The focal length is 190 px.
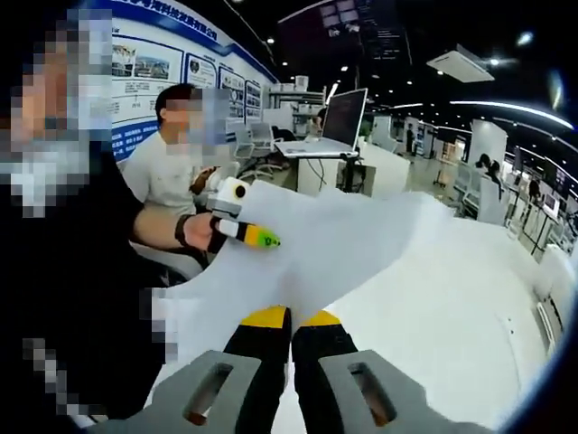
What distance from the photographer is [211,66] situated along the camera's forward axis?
1680 millimetres

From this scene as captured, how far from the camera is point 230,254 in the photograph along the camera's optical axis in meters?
0.291

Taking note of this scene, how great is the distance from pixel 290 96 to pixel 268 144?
2.039 m

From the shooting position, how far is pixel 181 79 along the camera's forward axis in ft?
4.226

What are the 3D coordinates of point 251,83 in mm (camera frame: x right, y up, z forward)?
(-750, 2686, 3006)

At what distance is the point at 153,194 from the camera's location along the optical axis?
2.304 feet

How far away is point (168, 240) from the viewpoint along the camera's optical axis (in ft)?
1.202

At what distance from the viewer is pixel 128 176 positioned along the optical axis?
1.832 ft

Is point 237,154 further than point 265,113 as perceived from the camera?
No

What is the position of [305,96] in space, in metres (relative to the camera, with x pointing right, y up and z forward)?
(0.398, 3.038, 3.971)

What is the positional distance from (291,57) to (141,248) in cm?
466.1

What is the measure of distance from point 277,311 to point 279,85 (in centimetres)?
513.2

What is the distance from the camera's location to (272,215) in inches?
11.25

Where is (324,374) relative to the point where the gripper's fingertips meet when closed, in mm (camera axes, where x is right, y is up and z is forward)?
(0, 4, -80)

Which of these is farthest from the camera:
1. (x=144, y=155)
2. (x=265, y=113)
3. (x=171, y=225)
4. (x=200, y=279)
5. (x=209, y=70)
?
(x=265, y=113)

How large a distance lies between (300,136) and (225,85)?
263.6 centimetres

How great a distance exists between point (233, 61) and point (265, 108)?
1992mm

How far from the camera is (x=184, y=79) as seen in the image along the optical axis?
1.327 meters

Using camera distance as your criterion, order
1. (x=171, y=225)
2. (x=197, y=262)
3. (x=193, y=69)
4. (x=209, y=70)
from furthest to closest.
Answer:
1. (x=209, y=70)
2. (x=193, y=69)
3. (x=197, y=262)
4. (x=171, y=225)

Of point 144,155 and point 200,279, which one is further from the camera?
point 144,155

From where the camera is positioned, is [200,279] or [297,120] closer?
[200,279]

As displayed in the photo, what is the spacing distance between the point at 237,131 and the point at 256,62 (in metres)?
1.793

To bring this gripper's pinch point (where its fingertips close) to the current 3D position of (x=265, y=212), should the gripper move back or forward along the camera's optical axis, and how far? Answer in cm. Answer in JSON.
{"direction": "forward", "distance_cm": 16.9}

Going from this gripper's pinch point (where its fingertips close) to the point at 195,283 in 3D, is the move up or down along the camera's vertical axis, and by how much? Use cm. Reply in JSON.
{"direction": "down", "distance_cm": 4.9}

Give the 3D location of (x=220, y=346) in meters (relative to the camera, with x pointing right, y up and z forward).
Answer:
(-0.084, -0.156, 0.185)

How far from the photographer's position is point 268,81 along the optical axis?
394.2 centimetres

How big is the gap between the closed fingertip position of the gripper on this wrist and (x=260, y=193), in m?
0.222
